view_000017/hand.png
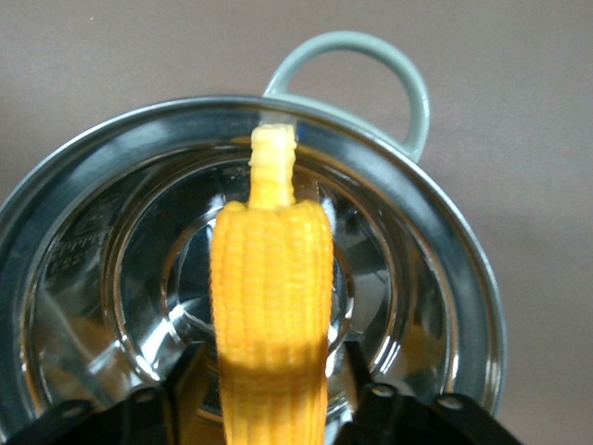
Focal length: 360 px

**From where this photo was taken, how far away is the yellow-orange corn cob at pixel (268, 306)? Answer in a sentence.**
Along the camera's viewing axis, the yellow-orange corn cob at pixel (268, 306) is 14 cm out.

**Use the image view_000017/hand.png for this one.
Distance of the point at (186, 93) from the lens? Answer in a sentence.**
The depth of the point at (186, 93) is 27 cm.

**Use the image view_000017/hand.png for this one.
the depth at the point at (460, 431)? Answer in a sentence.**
The depth of the point at (460, 431) is 9 cm.

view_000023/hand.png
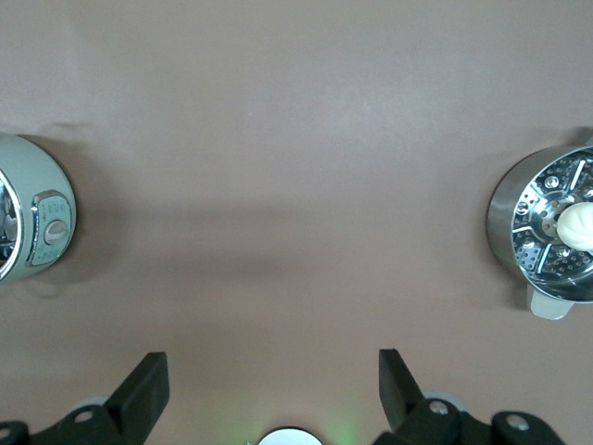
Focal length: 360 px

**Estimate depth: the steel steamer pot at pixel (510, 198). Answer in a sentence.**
In camera coordinates, the steel steamer pot at pixel (510, 198) has a depth of 55 cm.

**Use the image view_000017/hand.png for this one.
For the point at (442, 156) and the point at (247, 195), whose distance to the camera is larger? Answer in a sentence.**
Of the point at (442, 156) and the point at (247, 195), the more remote from the camera is the point at (442, 156).

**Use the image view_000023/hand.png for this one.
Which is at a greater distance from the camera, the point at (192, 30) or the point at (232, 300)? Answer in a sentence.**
Ranking the point at (192, 30) and the point at (232, 300) by depth, the farther comes out as the point at (232, 300).

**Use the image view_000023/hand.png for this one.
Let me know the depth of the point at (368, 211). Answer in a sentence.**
The camera sees the point at (368, 211) at a depth of 61 cm.

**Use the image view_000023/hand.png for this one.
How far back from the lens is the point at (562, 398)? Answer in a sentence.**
The range from the camera to the point at (562, 398) is 66 cm.

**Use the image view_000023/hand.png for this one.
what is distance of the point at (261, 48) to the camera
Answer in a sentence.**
The scene depth at the point at (261, 48) is 57 cm.

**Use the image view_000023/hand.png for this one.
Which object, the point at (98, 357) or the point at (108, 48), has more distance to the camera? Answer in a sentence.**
Depth comparison of the point at (98, 357) and the point at (108, 48): the farther is the point at (98, 357).

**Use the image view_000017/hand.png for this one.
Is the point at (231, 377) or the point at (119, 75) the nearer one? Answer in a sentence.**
Between the point at (231, 377) and the point at (119, 75), the lens is nearest to the point at (231, 377).

